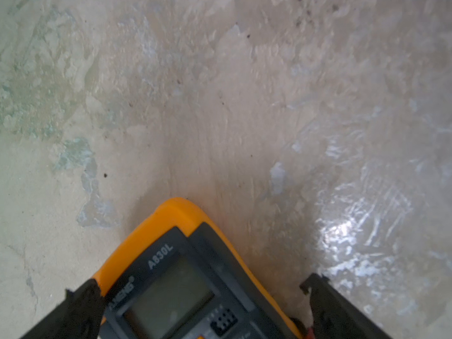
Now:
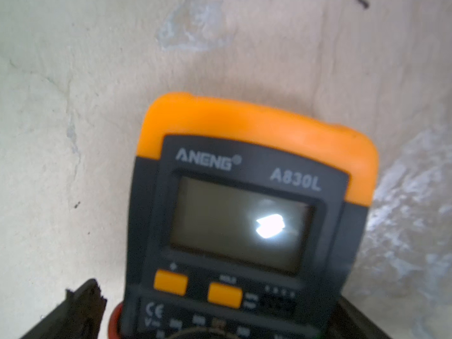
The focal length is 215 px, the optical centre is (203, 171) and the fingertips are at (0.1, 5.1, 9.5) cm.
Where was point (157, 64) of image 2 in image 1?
[80, 237]
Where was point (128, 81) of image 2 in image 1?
[63, 247]
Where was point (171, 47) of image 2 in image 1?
[86, 227]
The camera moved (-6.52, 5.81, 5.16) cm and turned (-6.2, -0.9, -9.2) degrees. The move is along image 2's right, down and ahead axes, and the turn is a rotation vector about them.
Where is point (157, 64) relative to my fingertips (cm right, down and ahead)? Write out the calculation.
Match in image 1: (80, 237)
Lens distortion: small, but non-square pixels can throw off triangulation
Depth by eye ≈ 9.9 cm
Right of the camera ≈ -2.1 cm
Down from the camera ≈ -4.6 cm
From the fingertips = (right, down, depth) − fingertips = (-2.1, -4.6, 9.9) − (0.1, 5.1, 9.5) = (-2.2, -9.7, 0.4) cm
Between the fingers? no
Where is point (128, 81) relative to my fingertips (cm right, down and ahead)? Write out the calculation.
Match in image 1: (63, 247)
Lens distortion: small, but non-square pixels can throw off triangulation
Depth by eye ≈ 10.4 cm
Right of the camera ≈ -3.6 cm
Down from the camera ≈ -4.1 cm
From the fingertips = (right, down, depth) − fingertips = (-3.6, -4.1, 10.4) − (0.1, 5.1, 9.5) = (-3.7, -9.2, 0.9) cm
Between the fingers? no
